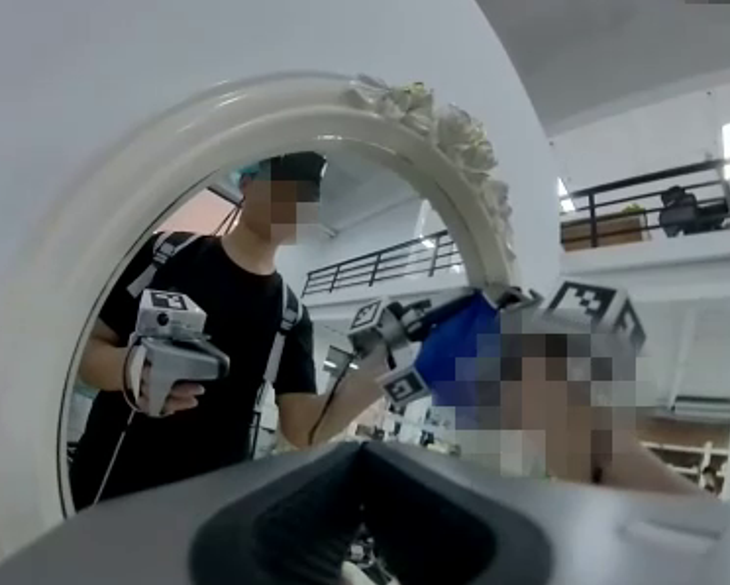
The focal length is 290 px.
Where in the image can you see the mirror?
(208, 350)

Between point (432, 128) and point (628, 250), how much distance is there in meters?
2.61

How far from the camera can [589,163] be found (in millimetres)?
3031

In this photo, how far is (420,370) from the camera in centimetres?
34.7

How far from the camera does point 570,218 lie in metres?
2.74

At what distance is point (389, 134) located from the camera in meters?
0.27

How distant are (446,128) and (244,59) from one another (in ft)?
0.70

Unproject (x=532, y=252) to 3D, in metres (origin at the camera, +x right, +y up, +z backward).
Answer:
(0.337, 0.081, -0.550)

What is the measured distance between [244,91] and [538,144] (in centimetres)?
80.5

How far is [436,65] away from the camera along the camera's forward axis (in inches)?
15.47

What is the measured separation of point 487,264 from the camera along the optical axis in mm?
386

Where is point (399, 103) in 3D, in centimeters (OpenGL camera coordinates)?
(3.4, 18.5, -26.0)

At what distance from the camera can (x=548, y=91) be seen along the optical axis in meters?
3.01

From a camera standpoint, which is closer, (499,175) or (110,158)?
(110,158)

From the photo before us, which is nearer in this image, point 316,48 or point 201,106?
point 201,106

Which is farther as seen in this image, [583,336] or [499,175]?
[499,175]

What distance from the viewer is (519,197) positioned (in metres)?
0.53

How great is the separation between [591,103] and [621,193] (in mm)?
1362
